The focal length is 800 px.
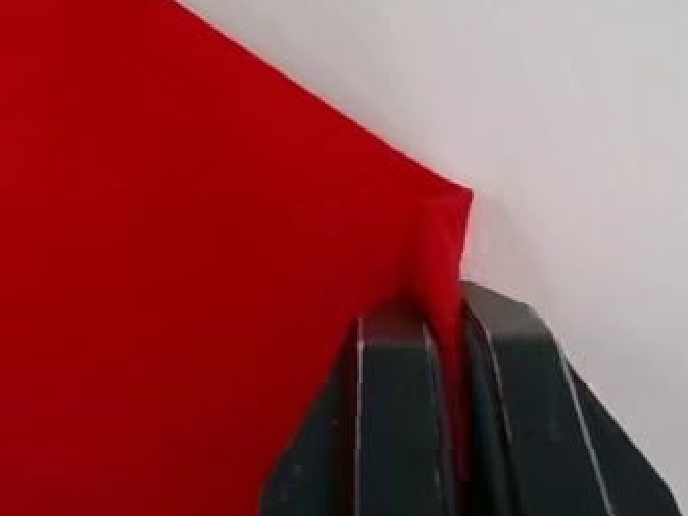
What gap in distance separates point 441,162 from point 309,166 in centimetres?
1.8

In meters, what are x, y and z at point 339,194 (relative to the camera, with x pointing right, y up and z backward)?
(0.000, 0.008, -0.105)

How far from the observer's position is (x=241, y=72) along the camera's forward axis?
11.5 centimetres

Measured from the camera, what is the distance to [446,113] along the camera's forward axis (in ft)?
0.359

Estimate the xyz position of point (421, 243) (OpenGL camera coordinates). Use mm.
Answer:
(9, 2, -96)

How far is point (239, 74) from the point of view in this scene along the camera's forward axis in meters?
0.115

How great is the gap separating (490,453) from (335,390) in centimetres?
1.6

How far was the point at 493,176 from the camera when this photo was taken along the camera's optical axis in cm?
10.6

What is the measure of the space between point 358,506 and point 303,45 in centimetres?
7.6

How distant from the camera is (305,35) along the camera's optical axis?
117 mm

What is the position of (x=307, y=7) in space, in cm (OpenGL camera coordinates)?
(-0.5, 3.7, -11.8)

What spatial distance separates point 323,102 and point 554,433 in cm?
6.3

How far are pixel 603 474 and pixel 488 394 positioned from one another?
0.038ft

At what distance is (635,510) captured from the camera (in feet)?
0.195

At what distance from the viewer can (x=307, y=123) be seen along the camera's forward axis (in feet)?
0.361

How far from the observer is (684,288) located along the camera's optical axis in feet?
0.324

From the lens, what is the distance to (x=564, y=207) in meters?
0.104
